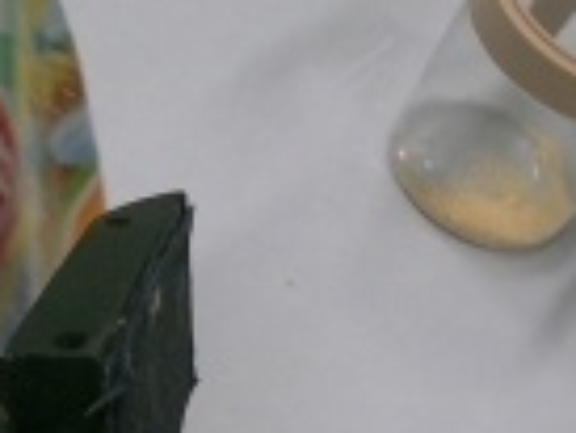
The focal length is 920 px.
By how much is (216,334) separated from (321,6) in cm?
16.8

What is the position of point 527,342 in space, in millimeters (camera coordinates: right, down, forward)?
(87, 46, 329)

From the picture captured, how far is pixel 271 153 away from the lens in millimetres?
345

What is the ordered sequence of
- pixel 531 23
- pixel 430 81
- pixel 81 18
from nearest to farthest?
pixel 531 23
pixel 430 81
pixel 81 18

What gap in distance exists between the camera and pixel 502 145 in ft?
1.012

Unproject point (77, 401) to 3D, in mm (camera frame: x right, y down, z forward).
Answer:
(-17, 15, 74)

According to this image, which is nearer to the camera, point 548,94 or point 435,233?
point 548,94

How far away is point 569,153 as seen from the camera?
0.985ft

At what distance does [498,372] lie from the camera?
31.7 cm

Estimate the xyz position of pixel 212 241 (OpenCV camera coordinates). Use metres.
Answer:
(-0.026, 0.009, 0.315)

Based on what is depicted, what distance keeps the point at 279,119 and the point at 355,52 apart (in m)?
0.055

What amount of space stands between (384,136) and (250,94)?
56mm

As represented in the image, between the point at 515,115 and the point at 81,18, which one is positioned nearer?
the point at 515,115

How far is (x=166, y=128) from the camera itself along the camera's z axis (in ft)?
1.105

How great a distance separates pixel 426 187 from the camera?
340 mm

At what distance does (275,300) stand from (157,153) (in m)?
0.069

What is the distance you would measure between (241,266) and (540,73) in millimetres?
116

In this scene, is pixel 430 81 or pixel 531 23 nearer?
pixel 531 23

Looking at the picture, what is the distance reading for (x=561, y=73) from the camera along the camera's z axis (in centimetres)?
27.6

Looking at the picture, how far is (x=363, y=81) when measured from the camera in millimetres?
379

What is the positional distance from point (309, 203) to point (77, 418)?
263mm

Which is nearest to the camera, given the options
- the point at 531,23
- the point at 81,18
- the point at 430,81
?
the point at 531,23

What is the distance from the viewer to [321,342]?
30.5cm
